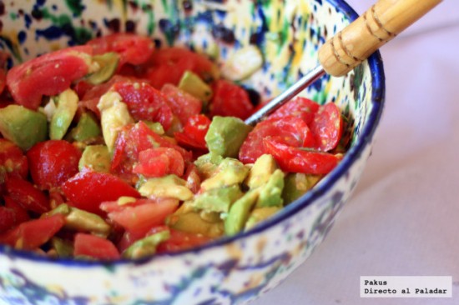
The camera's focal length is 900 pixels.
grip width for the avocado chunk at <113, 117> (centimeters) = 1.8
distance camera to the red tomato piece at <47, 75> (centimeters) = 49.9
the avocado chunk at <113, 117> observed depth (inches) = 19.1
